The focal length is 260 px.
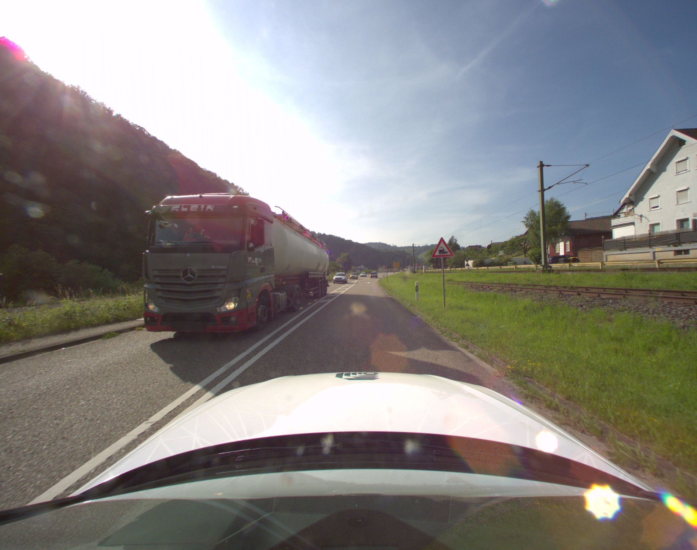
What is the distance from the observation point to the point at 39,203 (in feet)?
235

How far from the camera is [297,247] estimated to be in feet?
36.2

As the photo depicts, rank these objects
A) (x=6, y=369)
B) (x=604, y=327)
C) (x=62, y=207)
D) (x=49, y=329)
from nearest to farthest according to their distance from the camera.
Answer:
(x=6, y=369), (x=604, y=327), (x=49, y=329), (x=62, y=207)

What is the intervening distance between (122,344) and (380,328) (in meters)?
5.96

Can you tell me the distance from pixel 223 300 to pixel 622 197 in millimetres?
40346

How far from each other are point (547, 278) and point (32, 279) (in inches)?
1924

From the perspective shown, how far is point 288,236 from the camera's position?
1017 centimetres

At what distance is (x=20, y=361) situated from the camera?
15.0 ft

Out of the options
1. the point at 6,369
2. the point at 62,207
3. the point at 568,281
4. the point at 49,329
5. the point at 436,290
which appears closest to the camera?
the point at 6,369

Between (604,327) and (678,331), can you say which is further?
(604,327)

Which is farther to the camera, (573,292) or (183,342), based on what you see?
(573,292)

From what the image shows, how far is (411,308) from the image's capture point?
35.2ft

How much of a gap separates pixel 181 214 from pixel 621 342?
1004 cm

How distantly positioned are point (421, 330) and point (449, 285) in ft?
36.6

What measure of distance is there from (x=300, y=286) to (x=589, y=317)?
9.71m

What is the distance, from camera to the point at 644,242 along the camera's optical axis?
79.3ft

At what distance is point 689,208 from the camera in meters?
23.3

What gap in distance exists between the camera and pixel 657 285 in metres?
8.38

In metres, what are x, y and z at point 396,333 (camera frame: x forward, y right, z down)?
(6.44, 1.07, 1.48)

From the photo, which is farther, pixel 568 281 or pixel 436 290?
pixel 436 290

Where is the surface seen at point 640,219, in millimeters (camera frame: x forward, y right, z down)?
(27517, 30312, -5647)

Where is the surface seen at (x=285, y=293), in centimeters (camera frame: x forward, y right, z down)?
(954, -247, 74)

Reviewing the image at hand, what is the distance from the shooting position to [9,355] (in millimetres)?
4779
